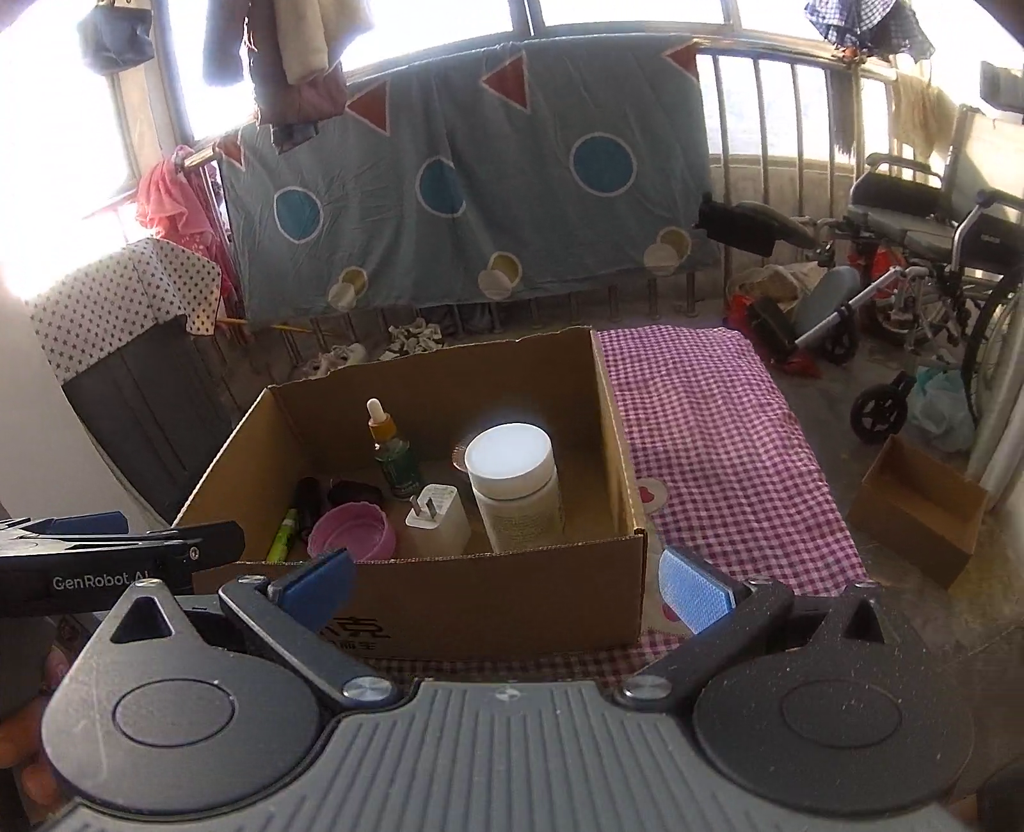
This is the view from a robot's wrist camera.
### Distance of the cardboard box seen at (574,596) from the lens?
I'd estimate 23.3 centimeters.

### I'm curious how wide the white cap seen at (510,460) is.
I'd put it at 4.9 centimeters.

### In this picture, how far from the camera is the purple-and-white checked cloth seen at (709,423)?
It's about 42.6 centimeters away.

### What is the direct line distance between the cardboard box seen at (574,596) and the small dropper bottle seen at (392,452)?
They're about 21.9 centimeters apart.

